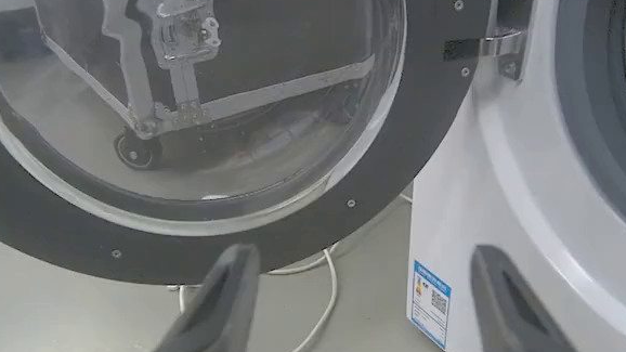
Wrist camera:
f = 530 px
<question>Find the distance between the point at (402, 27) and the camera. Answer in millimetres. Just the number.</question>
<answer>340</answer>
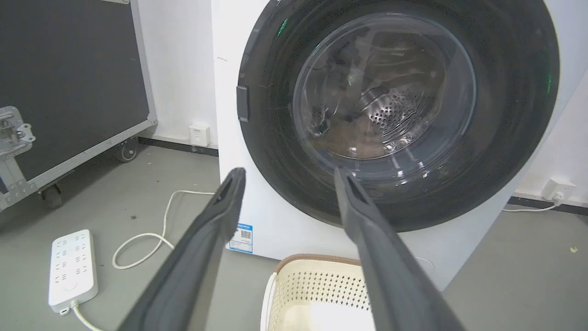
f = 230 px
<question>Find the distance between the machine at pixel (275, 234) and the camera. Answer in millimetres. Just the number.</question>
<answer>582</answer>
